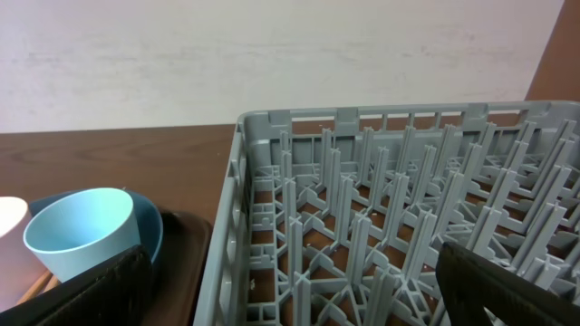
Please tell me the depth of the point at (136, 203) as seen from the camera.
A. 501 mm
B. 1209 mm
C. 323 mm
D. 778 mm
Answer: C
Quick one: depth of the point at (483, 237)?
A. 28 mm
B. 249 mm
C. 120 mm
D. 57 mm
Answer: B
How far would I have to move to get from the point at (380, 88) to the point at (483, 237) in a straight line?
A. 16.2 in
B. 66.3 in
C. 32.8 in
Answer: A
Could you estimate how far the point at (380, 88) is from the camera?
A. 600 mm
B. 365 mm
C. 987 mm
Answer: A
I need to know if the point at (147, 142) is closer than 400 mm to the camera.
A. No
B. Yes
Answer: A
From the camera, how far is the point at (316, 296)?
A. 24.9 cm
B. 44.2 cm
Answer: A
